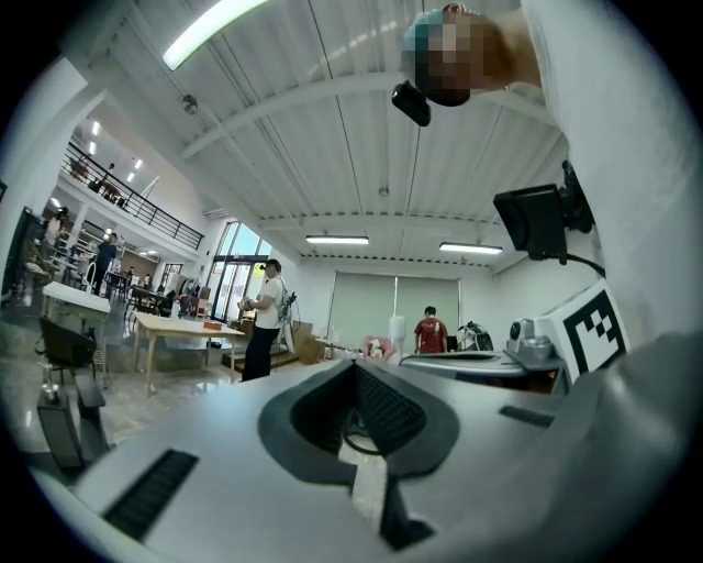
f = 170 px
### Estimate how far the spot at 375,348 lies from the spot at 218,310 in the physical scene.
The distance is about 505 centimetres.

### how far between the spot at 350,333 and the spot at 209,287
approx 516 centimetres

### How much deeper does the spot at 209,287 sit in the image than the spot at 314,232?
About 145 centimetres.

